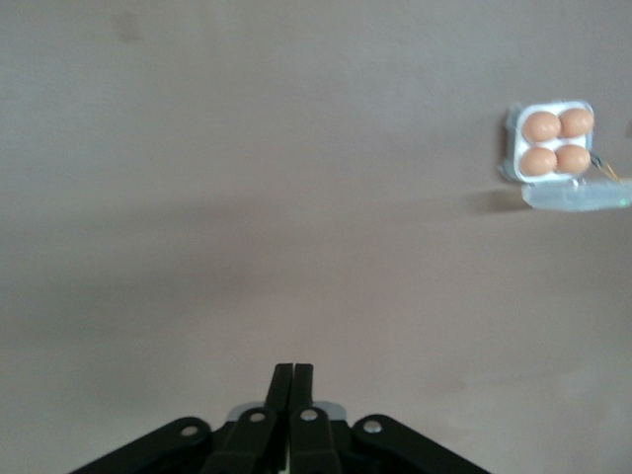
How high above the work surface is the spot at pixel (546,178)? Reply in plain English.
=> Relative to the work surface, the height of the spot at pixel (546,178) is 4.2 centimetres.
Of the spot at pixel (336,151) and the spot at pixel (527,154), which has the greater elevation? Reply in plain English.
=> The one that's higher is the spot at pixel (527,154).
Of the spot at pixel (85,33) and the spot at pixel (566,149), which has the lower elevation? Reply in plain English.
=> The one that's lower is the spot at pixel (85,33).
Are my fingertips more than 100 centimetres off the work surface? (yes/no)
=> no
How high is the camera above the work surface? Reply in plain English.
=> The camera is 52.7 centimetres above the work surface.
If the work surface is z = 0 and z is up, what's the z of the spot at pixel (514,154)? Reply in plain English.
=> Measured up from the work surface, the spot at pixel (514,154) is at 2.9 centimetres.
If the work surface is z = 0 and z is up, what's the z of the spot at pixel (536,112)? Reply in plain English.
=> Relative to the work surface, the height of the spot at pixel (536,112) is 3.8 centimetres.
